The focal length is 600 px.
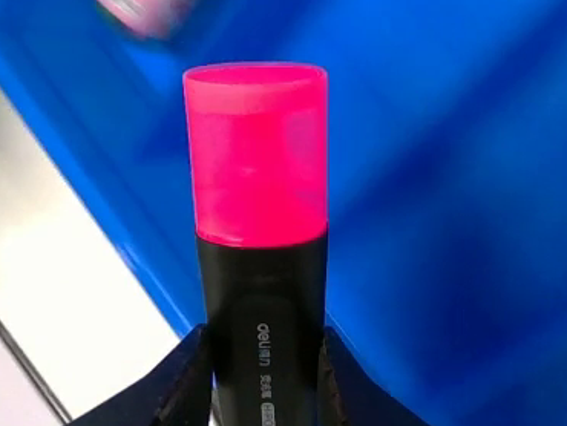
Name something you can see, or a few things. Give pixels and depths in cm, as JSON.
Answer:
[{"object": "pink highlighter", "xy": [256, 239], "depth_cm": 11.6}]

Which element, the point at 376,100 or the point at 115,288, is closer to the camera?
the point at 376,100

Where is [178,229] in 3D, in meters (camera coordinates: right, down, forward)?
(-0.046, 0.007, 0.266)

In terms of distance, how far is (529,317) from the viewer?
0.24 metres

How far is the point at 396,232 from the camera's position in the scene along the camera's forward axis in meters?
0.27

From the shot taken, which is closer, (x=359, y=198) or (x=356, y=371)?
(x=356, y=371)

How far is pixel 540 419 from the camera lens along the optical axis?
248mm

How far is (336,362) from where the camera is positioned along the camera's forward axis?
0.12m

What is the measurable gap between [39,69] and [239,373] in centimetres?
20.4

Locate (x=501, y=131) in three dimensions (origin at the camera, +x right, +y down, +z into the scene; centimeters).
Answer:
(8.5, -3.2, 23.6)

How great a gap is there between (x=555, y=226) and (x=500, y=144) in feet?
0.13

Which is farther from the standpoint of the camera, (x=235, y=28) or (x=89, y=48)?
(x=89, y=48)

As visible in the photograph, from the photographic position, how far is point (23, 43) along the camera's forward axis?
0.926 ft

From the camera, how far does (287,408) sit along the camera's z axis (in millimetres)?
136

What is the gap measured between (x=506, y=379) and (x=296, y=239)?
0.18 meters

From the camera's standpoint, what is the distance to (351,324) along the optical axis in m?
0.29

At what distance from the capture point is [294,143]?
11.0 cm

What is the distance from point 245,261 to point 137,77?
227 millimetres
